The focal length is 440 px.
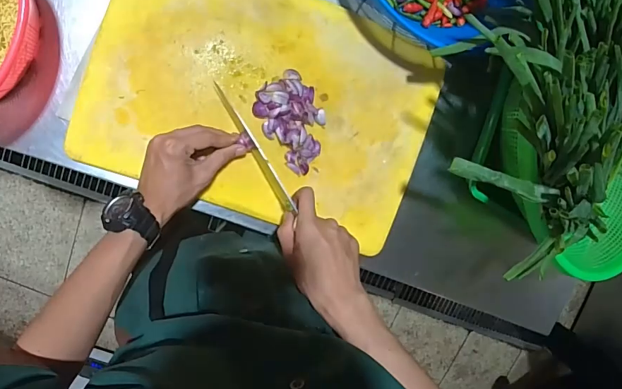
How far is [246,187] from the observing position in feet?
1.777

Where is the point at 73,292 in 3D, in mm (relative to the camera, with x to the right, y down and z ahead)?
(-215, 88, 346)

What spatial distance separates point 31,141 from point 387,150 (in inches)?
18.42

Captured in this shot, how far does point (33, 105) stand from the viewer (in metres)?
0.466

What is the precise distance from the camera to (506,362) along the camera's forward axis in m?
1.737

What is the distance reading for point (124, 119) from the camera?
0.489 metres

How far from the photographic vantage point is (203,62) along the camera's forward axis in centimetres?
50.1

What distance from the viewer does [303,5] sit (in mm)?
521

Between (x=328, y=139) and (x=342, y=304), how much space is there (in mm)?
213

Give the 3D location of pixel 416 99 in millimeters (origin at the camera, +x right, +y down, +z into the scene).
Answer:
(150, -131, 579)

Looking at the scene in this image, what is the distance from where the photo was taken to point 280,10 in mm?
518

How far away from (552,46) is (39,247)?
144.5 centimetres

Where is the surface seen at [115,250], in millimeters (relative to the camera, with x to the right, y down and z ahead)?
(-198, 56, 406)

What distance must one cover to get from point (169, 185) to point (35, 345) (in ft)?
0.732

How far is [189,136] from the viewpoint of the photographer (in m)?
0.454

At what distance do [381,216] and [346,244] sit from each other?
12.3 centimetres

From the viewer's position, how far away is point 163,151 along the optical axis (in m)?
0.446
